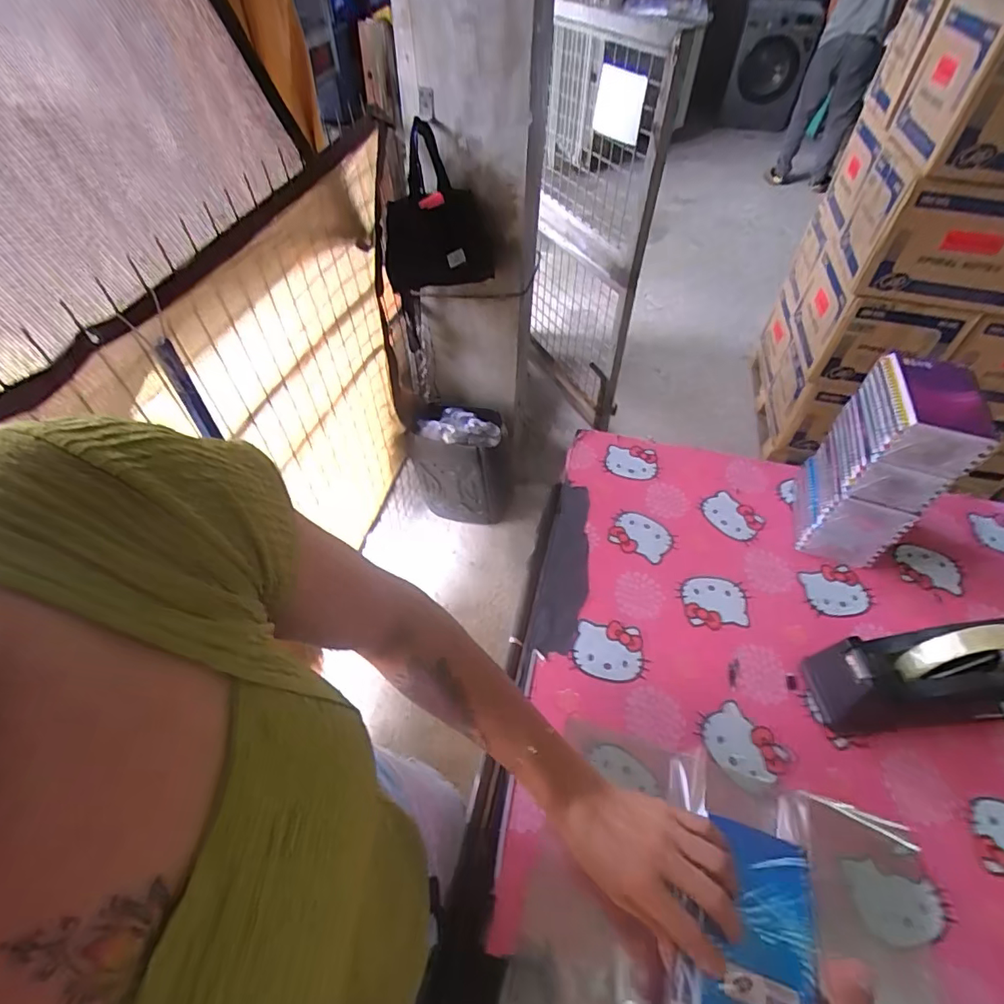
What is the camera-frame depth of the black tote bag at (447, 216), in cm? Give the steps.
Opposite edges: (416, 117), (444, 287)
Real span parallel to the image plane ≈ 40.6 cm
Span in the image = sqrt((444 - 416)^2 + (287 - 117)^2) = 172 px
Focal length ≈ 530 px
Distance from the camera = focal length * real span / span in the image = 530 * 40.6 / 172 = 125.1 cm
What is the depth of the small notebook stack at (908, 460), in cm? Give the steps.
Opposite edges: (795, 546), (975, 378)
Real span parallel to the image plane ≈ 30.1 cm
Span in the image = sqrt((975 - 795)^2 + (546 - 378)^2) = 246 px
Distance from the camera = focal length * real span / span in the image = 530 * 30.1 / 246 = 64.8 cm
